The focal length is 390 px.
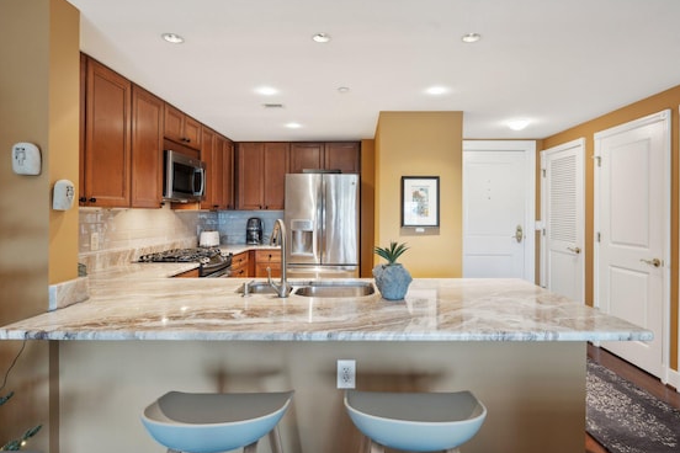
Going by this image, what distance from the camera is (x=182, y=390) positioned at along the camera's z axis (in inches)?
65.2

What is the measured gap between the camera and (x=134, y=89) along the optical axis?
111 inches

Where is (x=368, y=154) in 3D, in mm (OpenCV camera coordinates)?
(375, -919, 4904)

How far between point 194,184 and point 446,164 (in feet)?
7.74

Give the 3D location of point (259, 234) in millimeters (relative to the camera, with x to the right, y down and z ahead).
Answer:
(-1075, 103, 5270)

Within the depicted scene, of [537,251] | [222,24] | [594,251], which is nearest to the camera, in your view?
[222,24]

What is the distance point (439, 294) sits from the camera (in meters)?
1.94

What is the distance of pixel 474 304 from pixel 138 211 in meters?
3.03

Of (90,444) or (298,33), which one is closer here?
(90,444)

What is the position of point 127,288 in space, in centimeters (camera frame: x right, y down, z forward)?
(-115, 33, 216)

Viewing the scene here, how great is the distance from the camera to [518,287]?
2.10 m

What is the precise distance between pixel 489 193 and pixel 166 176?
364 cm

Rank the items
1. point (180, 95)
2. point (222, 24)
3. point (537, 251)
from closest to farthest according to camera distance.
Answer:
point (222, 24) → point (180, 95) → point (537, 251)

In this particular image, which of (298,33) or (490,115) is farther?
(490,115)

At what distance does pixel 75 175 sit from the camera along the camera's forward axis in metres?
1.82

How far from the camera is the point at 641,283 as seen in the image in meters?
3.15

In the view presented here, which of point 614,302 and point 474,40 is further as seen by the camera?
point 614,302

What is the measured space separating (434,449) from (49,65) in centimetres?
207

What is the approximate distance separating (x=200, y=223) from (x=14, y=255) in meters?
3.26

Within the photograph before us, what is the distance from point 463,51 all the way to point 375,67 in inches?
21.6

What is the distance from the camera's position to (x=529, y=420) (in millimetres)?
1631

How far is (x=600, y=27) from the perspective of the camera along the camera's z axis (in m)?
1.90

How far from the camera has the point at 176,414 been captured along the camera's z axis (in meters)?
1.27
